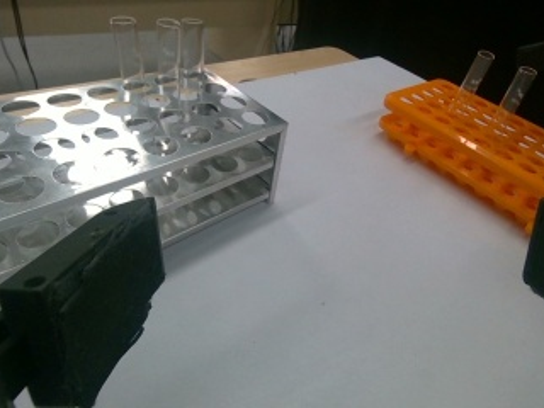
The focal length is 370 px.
* **point-to-point distance the spot at (327, 89)–the orange rack at pixel (521, 153):** 249 mm
* **foreground pick, the spot at (412, 385) vs the orange rack at pixel (521, 153):** The spot at (412, 385)
* **nearer to lens (the spot at (300, 293) / the spot at (327, 89)):** The spot at (300, 293)
* **nearer the camera, the spot at (300, 362) or the spot at (186, 118):** The spot at (300, 362)
* **measured depth of the spot at (515, 155):** 323 mm
* **the spot at (396, 104) depth value:** 375 mm
* **point-to-point distance the spot at (300, 293)–the spot at (412, 385):** 85 mm
* **estimated 3D distance, the spot at (300, 362) to the spot at (396, 104):** 281 mm
